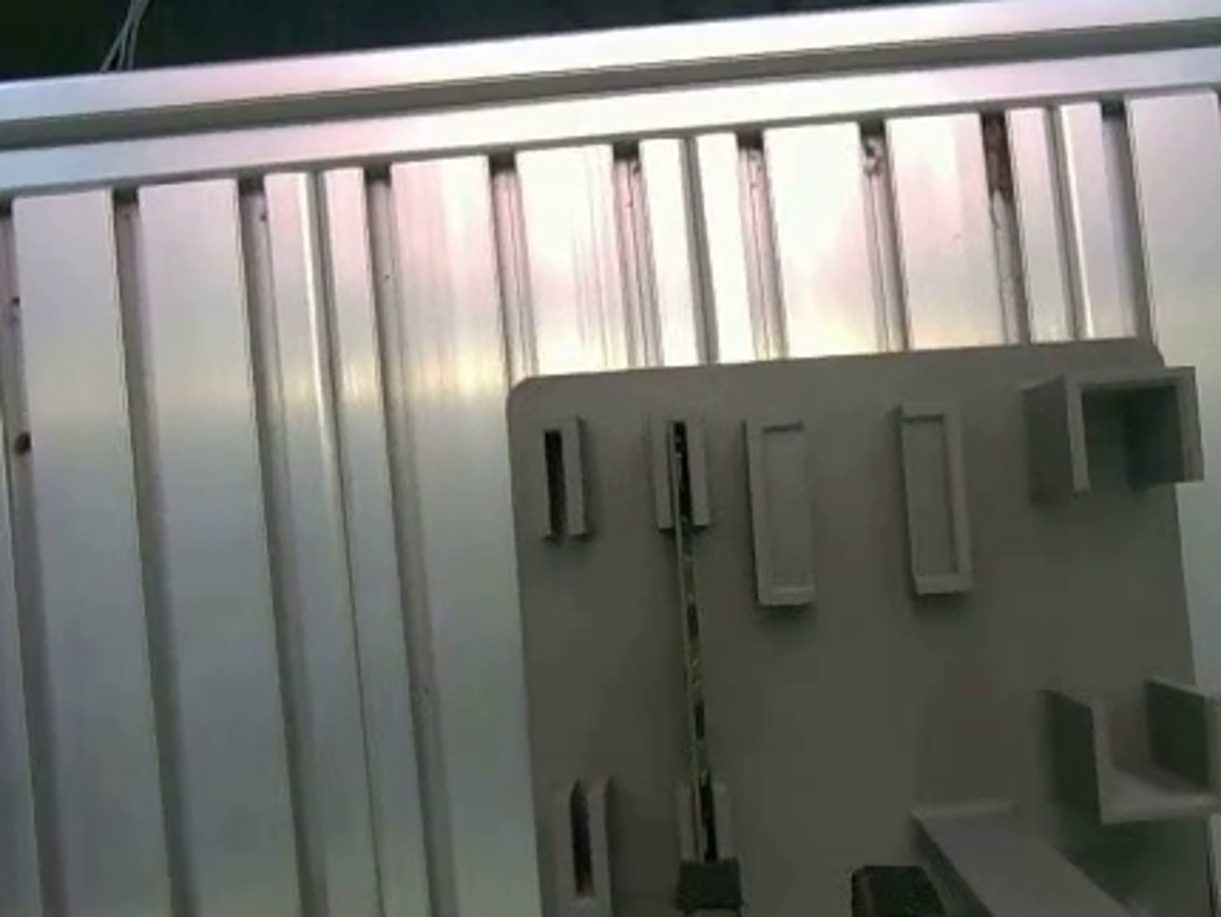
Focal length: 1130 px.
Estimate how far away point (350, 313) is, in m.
0.354
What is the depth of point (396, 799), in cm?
34.8
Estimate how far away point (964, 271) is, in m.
0.360
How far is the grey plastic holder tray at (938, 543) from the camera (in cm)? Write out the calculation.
Real size ≈ 20.4 cm
Edge pixels: (531, 699), (1188, 651)
Apparent size = √((1188 − 531)² + (699 − 651)²) = 659 px
Depth = focal length × real size / apparent size = 1130 × 20.4 / 659 = 35.0 cm
